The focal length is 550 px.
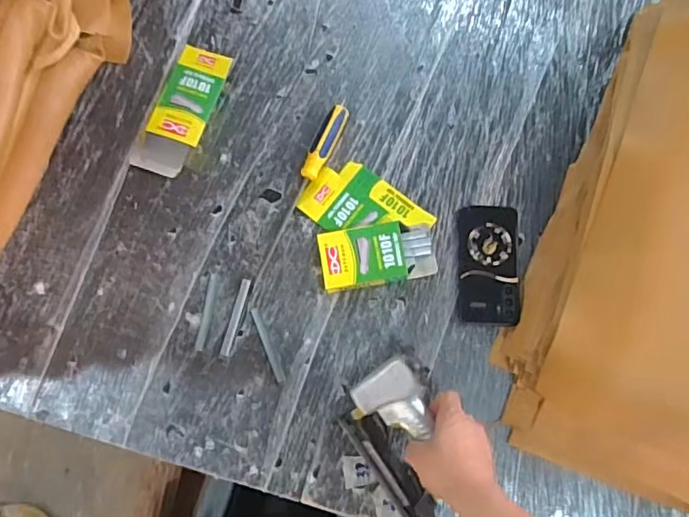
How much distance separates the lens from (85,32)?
0.770 m

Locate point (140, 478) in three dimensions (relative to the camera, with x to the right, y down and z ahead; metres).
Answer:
(-0.437, 0.473, 1.200)

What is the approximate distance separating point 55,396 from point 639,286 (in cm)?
72.9

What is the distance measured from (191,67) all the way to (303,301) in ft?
1.174

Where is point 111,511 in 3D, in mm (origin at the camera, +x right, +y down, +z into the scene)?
(-495, 540, 1193)

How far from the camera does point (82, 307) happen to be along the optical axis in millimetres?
734

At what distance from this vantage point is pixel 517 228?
735mm

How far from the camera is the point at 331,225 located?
2.458ft

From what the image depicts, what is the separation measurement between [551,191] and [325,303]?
0.353 metres

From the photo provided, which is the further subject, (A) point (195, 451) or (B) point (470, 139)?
(B) point (470, 139)

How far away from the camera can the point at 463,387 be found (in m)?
0.698

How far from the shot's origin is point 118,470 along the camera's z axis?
3.955 feet

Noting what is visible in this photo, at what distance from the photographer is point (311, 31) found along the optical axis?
0.811m

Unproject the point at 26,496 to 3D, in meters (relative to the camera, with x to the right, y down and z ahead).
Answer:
(-0.684, 0.514, 1.216)

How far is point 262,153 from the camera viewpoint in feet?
2.544

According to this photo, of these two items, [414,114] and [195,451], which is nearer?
[195,451]

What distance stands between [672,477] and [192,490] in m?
1.002

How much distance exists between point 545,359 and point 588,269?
120mm

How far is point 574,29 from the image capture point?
2.630ft

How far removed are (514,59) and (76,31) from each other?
2.001ft
